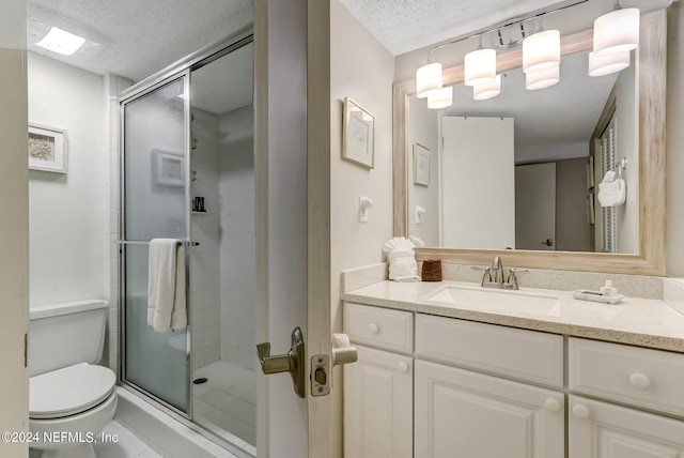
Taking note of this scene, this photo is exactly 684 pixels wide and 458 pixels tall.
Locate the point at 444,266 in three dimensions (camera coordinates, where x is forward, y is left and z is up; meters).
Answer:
(1.66, -0.58, -0.21)

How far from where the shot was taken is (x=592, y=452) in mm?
863

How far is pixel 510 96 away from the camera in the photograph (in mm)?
1555

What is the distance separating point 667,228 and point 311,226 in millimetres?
1523

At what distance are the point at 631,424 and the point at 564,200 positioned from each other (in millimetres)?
993

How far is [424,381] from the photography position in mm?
1135

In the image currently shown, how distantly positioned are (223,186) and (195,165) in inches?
13.0

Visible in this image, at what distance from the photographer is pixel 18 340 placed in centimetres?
63

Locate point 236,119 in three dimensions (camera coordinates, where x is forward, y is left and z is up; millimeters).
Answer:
(2418, 865, 900)

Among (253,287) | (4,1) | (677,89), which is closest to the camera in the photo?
(4,1)

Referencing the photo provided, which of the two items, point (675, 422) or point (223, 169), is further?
point (223, 169)

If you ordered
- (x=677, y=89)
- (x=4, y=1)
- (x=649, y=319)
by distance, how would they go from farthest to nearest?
(x=677, y=89) > (x=649, y=319) > (x=4, y=1)

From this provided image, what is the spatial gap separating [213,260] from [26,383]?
1.90 m

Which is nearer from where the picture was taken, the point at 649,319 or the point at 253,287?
the point at 649,319

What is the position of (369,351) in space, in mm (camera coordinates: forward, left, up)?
(1269, -117, -528)

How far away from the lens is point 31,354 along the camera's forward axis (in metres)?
1.46

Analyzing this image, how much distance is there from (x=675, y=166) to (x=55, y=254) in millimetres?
2818

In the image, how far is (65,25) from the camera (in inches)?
55.2

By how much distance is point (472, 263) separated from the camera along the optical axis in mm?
1589

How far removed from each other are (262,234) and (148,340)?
1.38 meters

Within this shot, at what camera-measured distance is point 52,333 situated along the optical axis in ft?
4.99

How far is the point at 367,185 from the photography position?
5.15 feet

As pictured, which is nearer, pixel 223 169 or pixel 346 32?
pixel 346 32
